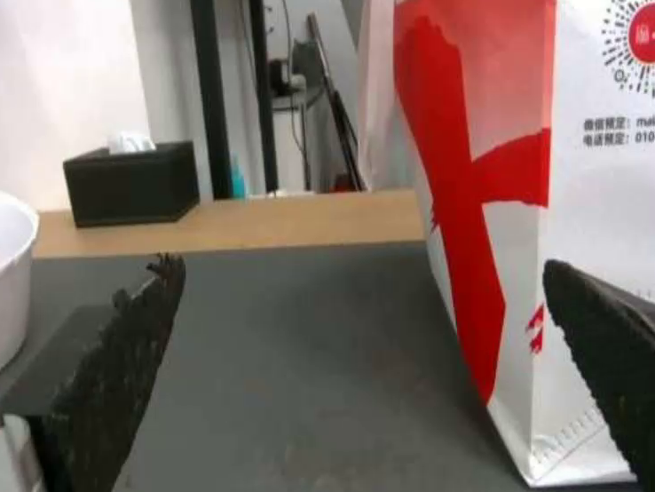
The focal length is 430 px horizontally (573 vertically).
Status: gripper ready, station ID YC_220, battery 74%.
[request] Can you tell if pixel (474, 6) is more than 0.14 meters away from the camera? (yes/no)
[reply] Yes.
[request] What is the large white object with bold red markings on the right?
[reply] It is a paper bag.
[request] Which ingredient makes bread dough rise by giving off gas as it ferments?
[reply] Yeast
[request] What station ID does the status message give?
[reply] The station ID is YC_220.
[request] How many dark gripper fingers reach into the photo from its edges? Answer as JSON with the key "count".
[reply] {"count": 2}
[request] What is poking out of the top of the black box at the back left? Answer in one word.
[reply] Tissue
[request] Please tell me the depth of the bag seen at (613, 174) as seen from the camera.
[reply] Roughly 0.22 meters.
